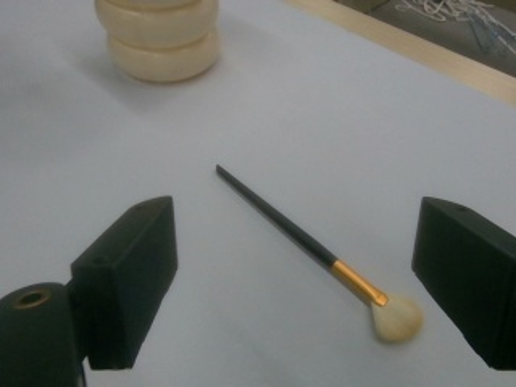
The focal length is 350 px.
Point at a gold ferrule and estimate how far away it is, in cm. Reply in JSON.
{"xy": [345, 274], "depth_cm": 20.2}
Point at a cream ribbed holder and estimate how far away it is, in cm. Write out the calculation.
Location: (163, 37)
Endpoints: (108, 41), (218, 41)
Size in pixels = 218 - 108 = 110 px
Real size ≈ 9.4 cm
Distance from the camera = focal length · real size / size in pixels = 350 · 9.4 / 110 = 29.9 cm
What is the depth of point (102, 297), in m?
0.067
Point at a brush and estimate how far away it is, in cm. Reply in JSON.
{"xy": [395, 310], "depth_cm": 18.9}
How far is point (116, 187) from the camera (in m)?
0.240
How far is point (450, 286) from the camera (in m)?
0.086
